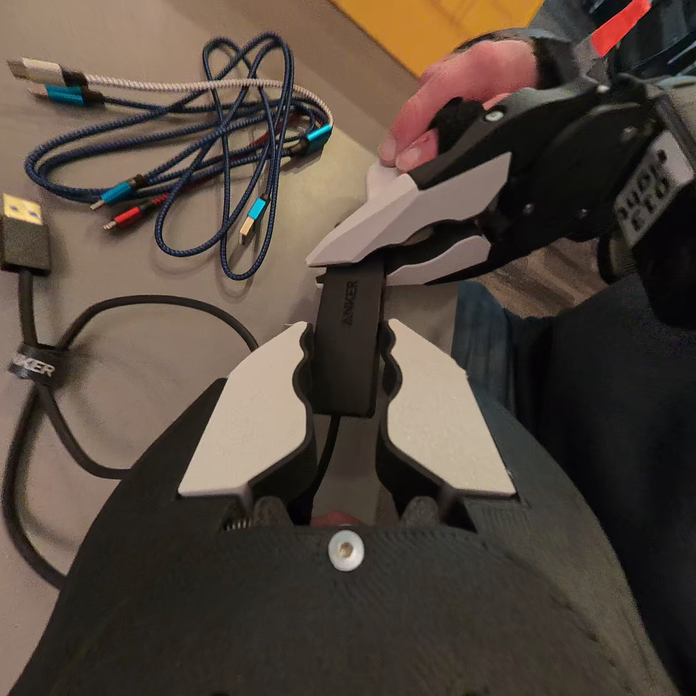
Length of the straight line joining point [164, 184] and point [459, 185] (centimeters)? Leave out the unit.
16.6
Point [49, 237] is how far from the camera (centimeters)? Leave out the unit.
14.3
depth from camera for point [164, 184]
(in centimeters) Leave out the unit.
17.4
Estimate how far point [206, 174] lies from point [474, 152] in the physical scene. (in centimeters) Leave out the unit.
15.3
